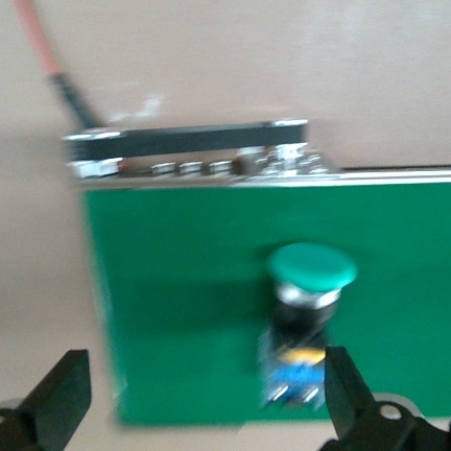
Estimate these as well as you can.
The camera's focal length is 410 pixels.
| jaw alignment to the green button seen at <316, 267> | right: 50 mm, then up: 28 mm |
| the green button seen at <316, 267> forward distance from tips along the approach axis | 38 mm |
